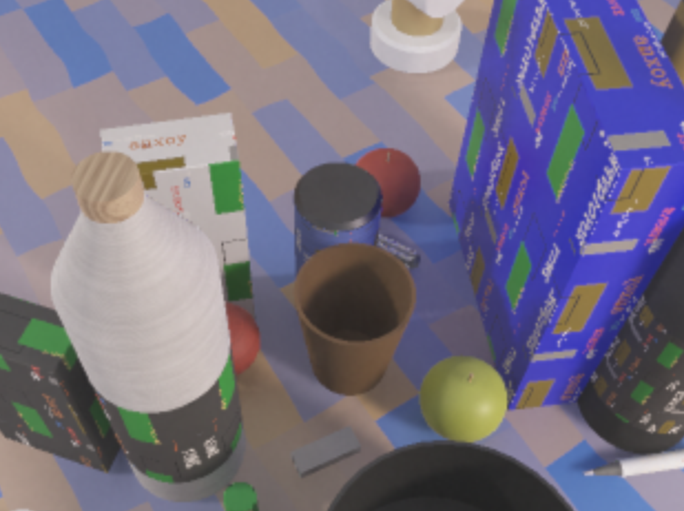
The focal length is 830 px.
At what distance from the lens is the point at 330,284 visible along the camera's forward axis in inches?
24.90

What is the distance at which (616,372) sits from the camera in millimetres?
581

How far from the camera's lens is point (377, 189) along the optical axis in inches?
24.25

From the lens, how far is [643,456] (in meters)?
0.619

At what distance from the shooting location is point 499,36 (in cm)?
58.1

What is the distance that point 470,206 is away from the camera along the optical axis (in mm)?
695

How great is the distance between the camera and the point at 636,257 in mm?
489

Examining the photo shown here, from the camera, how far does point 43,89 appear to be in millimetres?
837

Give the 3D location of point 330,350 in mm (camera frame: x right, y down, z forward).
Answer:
(-8, 66, 576)

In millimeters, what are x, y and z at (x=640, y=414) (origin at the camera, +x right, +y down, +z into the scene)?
(209, 112, 587)

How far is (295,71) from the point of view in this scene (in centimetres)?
86.3

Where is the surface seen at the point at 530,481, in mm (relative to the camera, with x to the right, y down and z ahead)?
(119, 143, 528)
